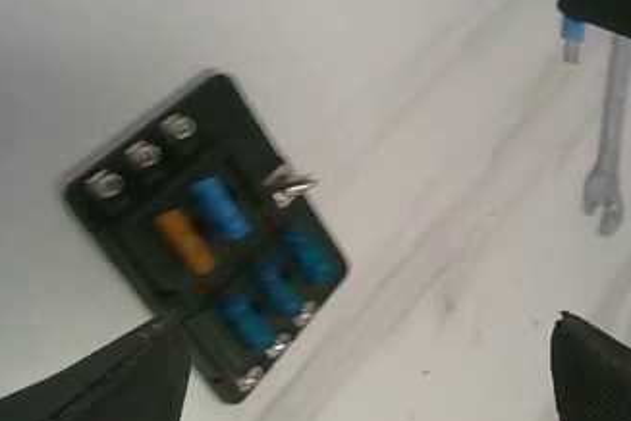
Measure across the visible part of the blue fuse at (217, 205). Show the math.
Actual span ≈ 1.9 cm
Opposite edges: (201, 180), (238, 239)
Span in the image = √((238 − 201)² + (239 − 180)²) = 70 px
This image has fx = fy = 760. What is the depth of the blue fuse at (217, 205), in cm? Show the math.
Distance from the camera = focal length × actual span / span in the image = 760 × 1.9 / 70 = 20.6 cm
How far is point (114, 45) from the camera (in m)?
0.224
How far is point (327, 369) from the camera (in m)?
0.271
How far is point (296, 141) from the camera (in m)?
0.270
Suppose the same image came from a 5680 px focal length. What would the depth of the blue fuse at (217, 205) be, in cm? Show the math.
Distance from the camera = focal length × actual span / span in the image = 5680 × 1.9 / 70 = 154.2 cm
